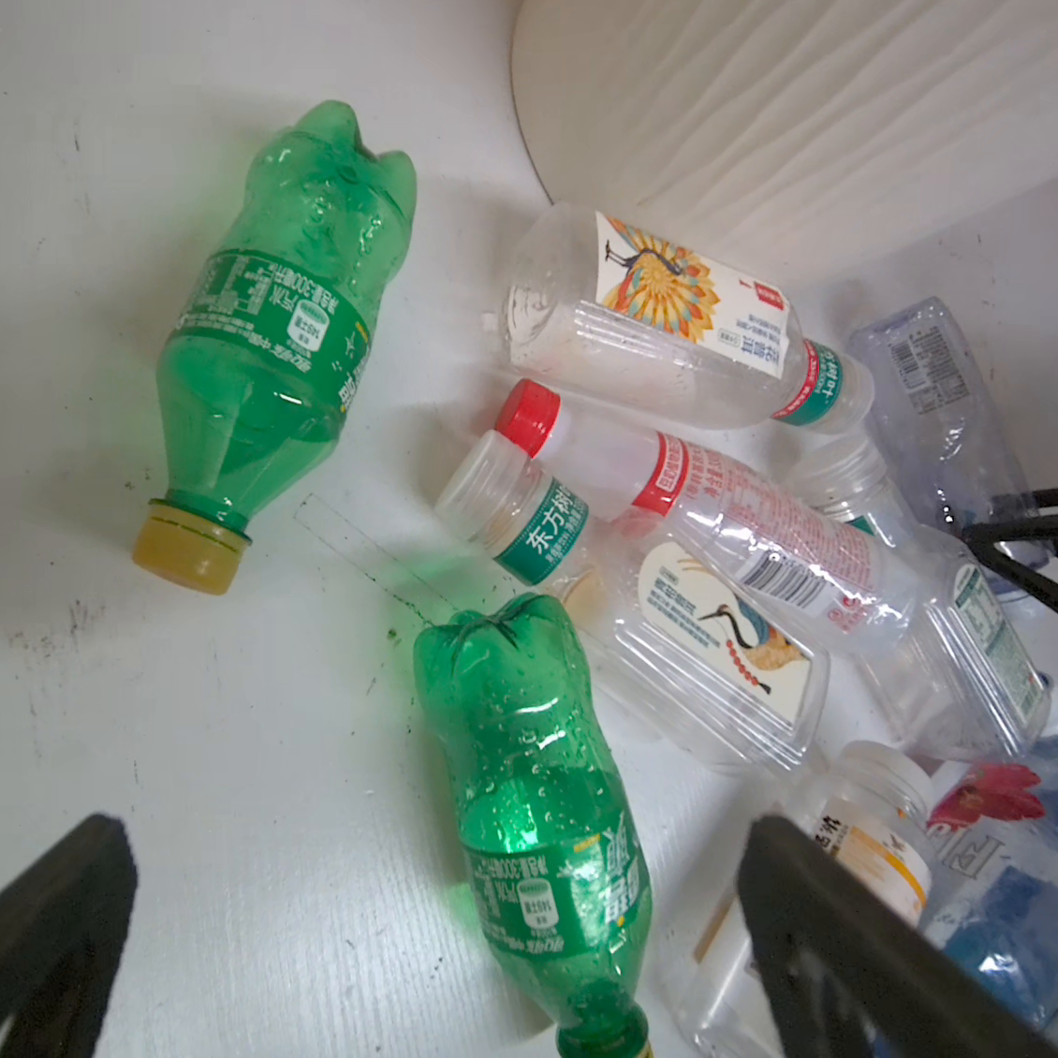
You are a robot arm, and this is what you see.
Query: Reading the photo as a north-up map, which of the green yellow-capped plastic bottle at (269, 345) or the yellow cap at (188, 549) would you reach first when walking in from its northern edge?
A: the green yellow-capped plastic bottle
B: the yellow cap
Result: A
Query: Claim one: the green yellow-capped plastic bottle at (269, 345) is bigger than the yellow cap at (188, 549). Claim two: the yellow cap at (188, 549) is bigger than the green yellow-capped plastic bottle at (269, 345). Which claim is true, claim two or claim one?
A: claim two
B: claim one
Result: B
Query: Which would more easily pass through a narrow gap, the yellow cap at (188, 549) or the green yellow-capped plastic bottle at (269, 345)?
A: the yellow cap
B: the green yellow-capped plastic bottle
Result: A
